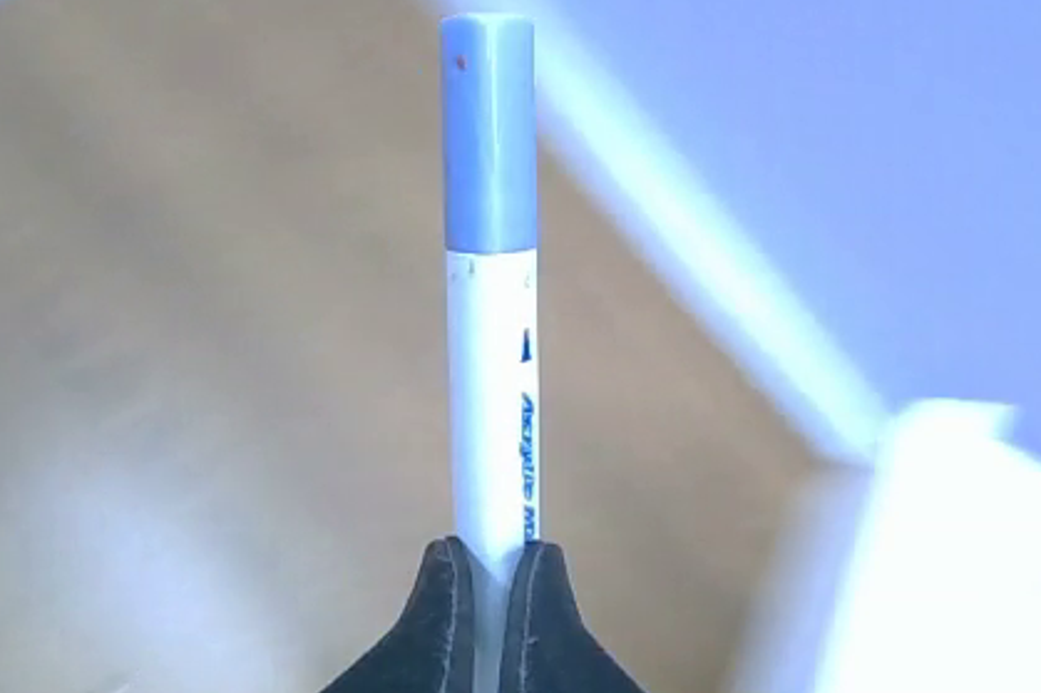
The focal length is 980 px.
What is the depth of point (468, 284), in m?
0.13
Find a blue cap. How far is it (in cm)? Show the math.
Pixel: (490, 48)
Edges: (485, 15), (492, 251)
Span in pixels = √((492 − 485)² + (251 − 15)²) = 236 px
Physical span ≈ 2.8 cm
Depth = focal length × physical span ÷ span in pixels = 980 × 2.8 ÷ 236 = 11.6 cm
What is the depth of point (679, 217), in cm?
61.6
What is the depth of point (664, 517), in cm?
54.4
